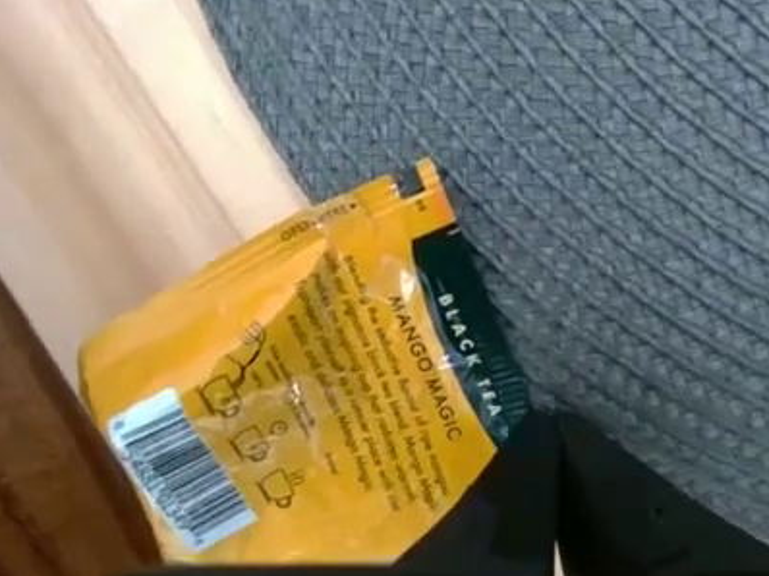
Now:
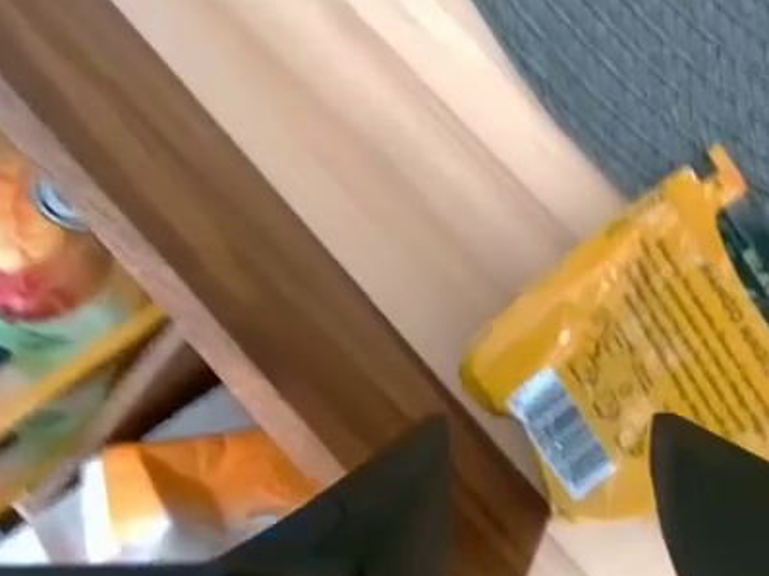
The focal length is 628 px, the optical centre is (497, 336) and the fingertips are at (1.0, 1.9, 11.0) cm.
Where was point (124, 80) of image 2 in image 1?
out of view
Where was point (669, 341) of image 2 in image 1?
[342, 378]
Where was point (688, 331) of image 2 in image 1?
[368, 370]
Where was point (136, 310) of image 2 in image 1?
out of view
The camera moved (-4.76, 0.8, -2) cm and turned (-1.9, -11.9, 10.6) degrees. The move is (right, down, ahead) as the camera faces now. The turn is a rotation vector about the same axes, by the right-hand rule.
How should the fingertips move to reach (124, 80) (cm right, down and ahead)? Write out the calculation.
Same point in image 1: out of view, so can't triangulate
Estimated depth ≈ 14.0 cm
Right of the camera = (x − centre x) × depth ÷ focal length = (124 − 497) × 14.0 ÷ 628 = -8.3 cm
Down from the camera = (y − centre y) × depth ÷ focal length = (80 − 336) × 14.0 ÷ 628 = -5.7 cm
From the fingertips = (right, down, depth) − fingertips = (-8.3, -5.7, 14.0) − (1.0, 1.9, 11.0) = (-9.3, -7.6, 3.0) cm
Between the fingers? no
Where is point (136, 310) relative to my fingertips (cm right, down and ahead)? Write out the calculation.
Same point in image 1: out of view, so can't triangulate
Estimated depth ≈ 13.1 cm
Right of the camera = (x − centre x) × depth ÷ focal length = (136 − 497) × 13.1 ÷ 628 = -7.5 cm
Down from the camera = (y − centre y) × depth ÷ focal length = (310 − 336) × 13.1 ÷ 628 = -0.5 cm
From the fingertips = (right, down, depth) − fingertips = (-7.5, -0.5, 13.1) − (1.0, 1.9, 11.0) = (-8.5, -2.4, 2.1) cm
Between the fingers? no
